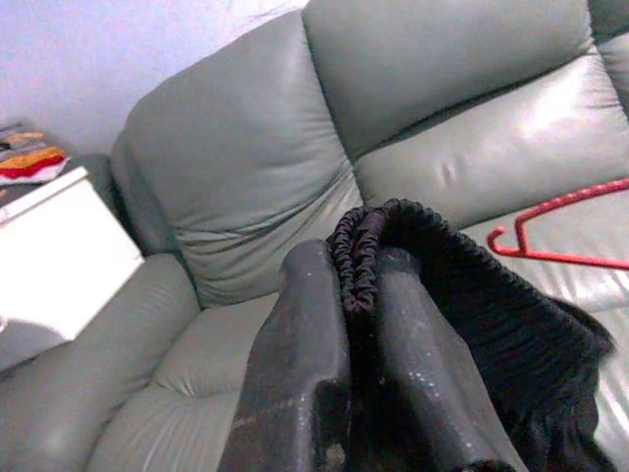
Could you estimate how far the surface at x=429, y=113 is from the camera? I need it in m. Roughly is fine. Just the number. 0.79
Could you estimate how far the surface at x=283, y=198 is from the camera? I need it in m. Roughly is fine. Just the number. 0.83
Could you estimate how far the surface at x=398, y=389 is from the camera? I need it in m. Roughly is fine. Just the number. 0.05
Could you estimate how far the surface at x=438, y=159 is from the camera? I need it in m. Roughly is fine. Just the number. 0.77
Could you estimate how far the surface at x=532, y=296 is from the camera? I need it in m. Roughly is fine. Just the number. 0.10
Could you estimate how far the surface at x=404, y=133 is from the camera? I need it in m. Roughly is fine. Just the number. 0.81
